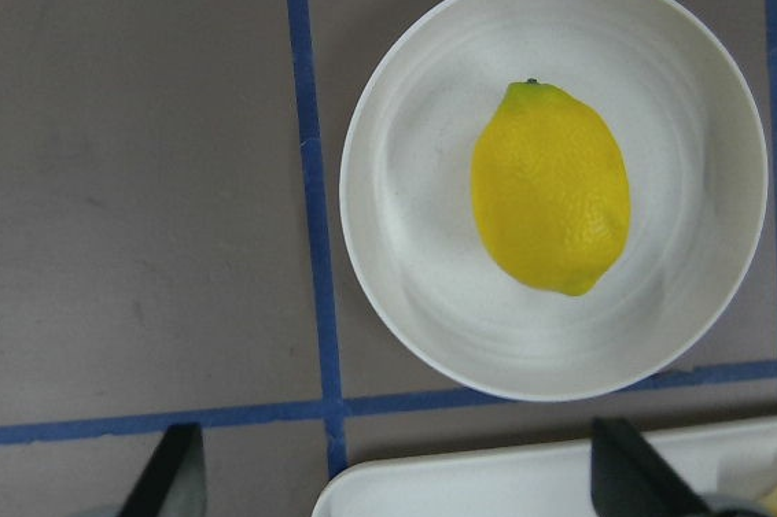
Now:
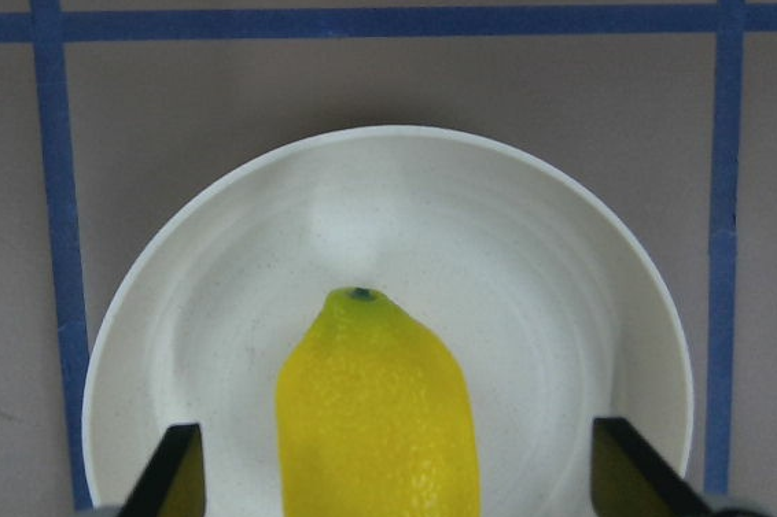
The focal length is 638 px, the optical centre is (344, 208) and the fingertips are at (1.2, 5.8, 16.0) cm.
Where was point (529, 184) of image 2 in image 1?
[637, 10]
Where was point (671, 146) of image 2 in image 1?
out of view
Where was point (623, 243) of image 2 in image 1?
[710, 46]
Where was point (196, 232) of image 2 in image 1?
[406, 58]
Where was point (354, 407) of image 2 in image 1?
[536, 157]
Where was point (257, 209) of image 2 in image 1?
[442, 44]
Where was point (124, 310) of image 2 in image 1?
[363, 114]
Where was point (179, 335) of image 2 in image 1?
[390, 140]
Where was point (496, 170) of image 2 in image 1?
[613, 1]
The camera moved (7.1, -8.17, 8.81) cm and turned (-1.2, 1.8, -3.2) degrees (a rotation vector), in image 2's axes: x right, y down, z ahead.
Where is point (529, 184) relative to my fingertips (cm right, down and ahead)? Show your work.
Same point in image 1: (637, 10)
Lens distortion: small
With the camera's turn undone = (637, 10) rotated by (1.2, -1.8, 3.2) degrees = (626, 14)
Disparity in y = 14 - 184 = -170 px
Pixels from centre = 14 - 208 = -194 px
Depth = (focal length * move down - pixels from centre * move ahead) / disparity = (638 * (-8.17) - (-194) * 8.81) / (-170) = (-5212.46 - (-1709.14)) / (-170) = -3503.32 / (-170) = 20.6 cm
Right of the camera = (x - centre x) * depth / focal length = (529 - 344) * 20.6 / 638 = 6.0 cm
Down from the camera = (y - centre y) * depth / focal length = (184 - 208) * 20.6 / 638 = -0.8 cm
From the fingertips = (right, down, depth) - fingertips = (6.0, -0.8, 20.6) - (1.2, 5.8, 16.0) = (4.8, -6.6, 4.6) cm
Between the fingers? no
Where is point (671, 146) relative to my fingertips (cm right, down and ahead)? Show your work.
Same point in image 1: out of view, so can't triangulate
Depth ≈ 22.5 cm
Right of the camera = (x - centre x) * depth / focal length = (671 - 344) * 22.5 / 638 = 11.5 cm
Down from the camera = (y - centre y) * depth / focal length = (146 - 208) * 22.5 / 638 = -2.2 cm
From the fingertips = (right, down, depth) - fingertips = (11.5, -2.2, 22.5) - (1.2, 5.8, 16.0) = (10.3, -8.0, 6.5) cm
Between the fingers? no
